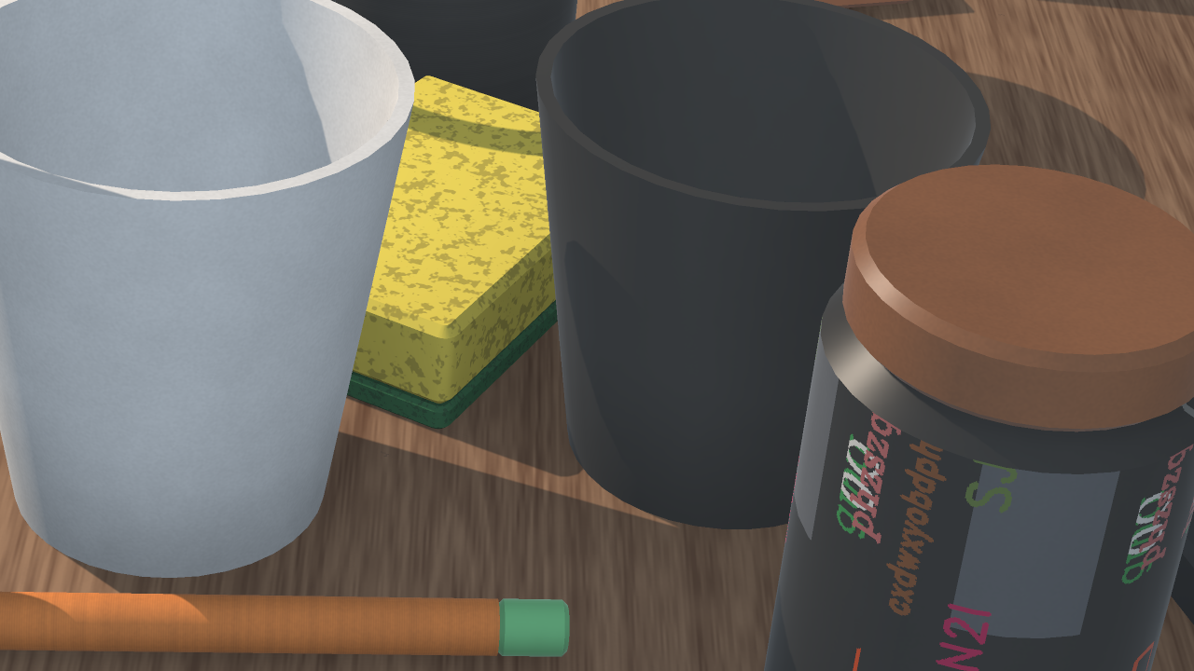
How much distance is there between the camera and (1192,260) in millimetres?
457

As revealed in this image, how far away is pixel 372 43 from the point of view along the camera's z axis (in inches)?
20.78

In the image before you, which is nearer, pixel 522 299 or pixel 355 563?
pixel 355 563

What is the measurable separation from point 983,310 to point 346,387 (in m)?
0.15

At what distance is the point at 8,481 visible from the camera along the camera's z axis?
55.4 cm

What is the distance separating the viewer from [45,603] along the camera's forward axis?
19.96 inches

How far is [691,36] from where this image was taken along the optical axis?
579 mm

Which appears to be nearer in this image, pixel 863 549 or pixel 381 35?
pixel 863 549

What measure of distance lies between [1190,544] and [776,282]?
0.345ft

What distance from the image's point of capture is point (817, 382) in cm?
46.5

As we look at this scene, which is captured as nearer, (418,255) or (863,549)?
(863,549)

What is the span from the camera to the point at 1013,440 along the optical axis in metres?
0.44

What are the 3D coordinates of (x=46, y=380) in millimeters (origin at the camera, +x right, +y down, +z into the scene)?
(-102, 8, 505)

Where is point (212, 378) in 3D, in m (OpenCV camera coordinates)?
(-0.071, 0.008, 0.500)

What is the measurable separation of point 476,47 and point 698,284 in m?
0.17

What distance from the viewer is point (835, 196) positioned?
0.59 metres

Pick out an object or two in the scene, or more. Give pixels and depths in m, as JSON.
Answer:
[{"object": "jar", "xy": [994, 433], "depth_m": 0.438}]

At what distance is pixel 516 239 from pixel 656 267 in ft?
0.28
